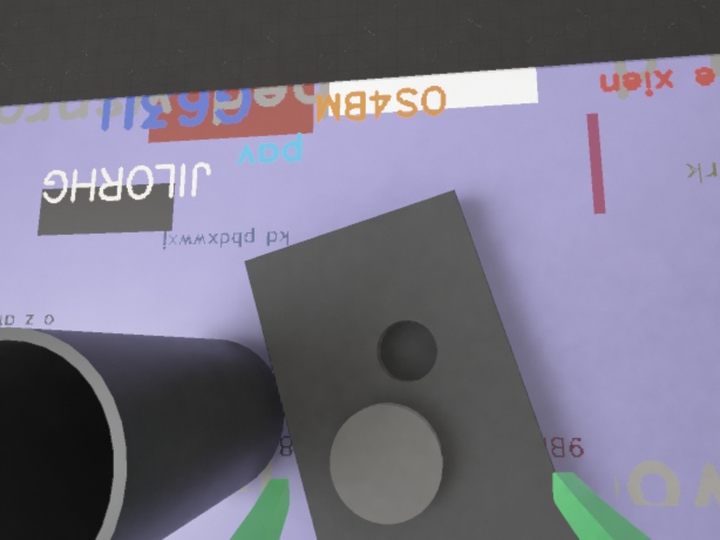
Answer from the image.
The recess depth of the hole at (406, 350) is 0.011 m.
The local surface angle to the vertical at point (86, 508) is 0°.
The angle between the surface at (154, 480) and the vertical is 0°.
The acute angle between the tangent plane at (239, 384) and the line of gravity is 0°.
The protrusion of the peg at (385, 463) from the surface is 0.009 m.
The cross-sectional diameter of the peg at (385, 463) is 0.041 m.
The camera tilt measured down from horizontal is 77°.
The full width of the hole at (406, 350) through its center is 0.024 m.
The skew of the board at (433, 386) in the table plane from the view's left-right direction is 73°.
